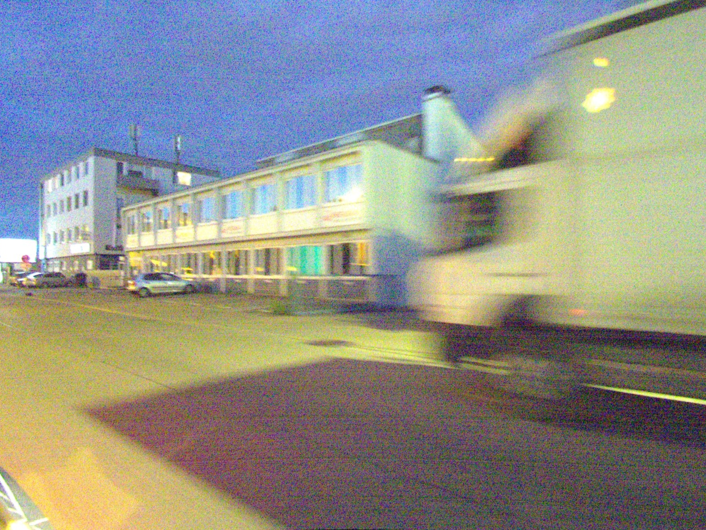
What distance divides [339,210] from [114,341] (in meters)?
11.2

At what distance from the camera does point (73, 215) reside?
46736mm

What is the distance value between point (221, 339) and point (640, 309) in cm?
1026

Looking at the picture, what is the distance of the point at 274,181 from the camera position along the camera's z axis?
22988 mm

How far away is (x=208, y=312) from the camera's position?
1930cm

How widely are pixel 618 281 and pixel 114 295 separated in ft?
119

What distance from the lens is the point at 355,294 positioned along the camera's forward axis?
19.7 meters

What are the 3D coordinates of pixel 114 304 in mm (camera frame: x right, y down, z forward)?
(-13825, 2221, 25426)

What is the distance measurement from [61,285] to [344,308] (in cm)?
3916

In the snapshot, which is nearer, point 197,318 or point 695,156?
point 695,156

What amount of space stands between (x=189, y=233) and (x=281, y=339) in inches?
800

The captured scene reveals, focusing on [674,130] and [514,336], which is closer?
[674,130]

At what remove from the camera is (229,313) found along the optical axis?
18747 millimetres

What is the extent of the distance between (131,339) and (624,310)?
37.2ft

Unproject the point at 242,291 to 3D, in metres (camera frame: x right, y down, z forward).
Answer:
(-6.49, 1.49, 25.73)

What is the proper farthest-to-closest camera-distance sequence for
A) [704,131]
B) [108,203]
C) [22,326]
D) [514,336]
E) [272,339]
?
[108,203]
[22,326]
[272,339]
[514,336]
[704,131]

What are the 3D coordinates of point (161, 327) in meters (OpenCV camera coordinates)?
(-6.71, 2.13, 15.40)

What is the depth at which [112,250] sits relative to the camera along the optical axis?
4365 centimetres

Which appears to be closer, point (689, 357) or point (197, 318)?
point (689, 357)

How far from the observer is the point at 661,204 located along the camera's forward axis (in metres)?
3.79

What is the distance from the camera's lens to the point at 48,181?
53.3 metres

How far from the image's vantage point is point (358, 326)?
45.3 ft

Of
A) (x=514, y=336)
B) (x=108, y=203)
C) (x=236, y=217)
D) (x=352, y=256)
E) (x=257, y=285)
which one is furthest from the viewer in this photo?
(x=108, y=203)
